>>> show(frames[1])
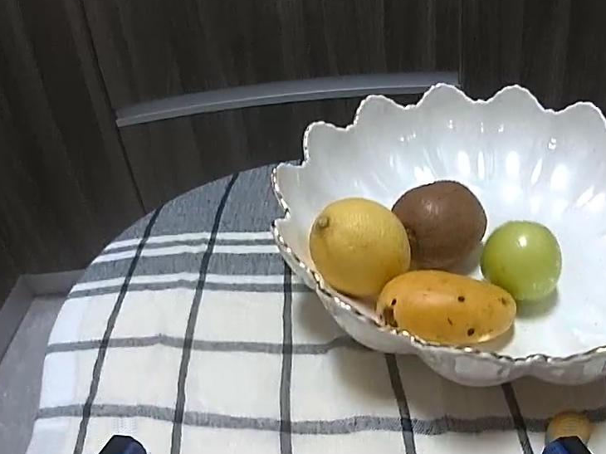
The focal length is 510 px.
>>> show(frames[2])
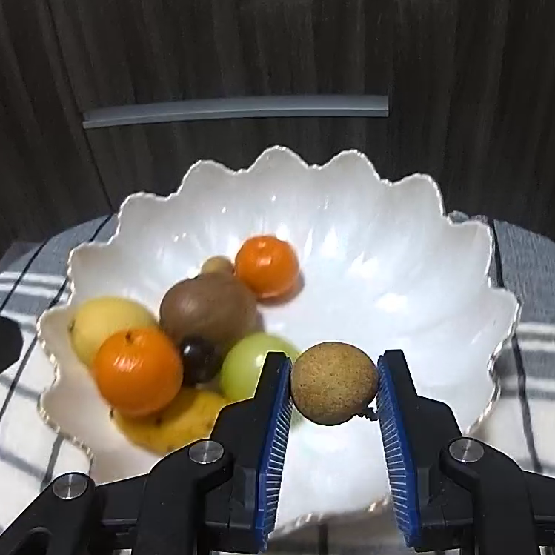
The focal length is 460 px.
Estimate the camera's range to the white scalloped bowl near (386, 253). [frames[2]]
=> Around 13.1 inches.
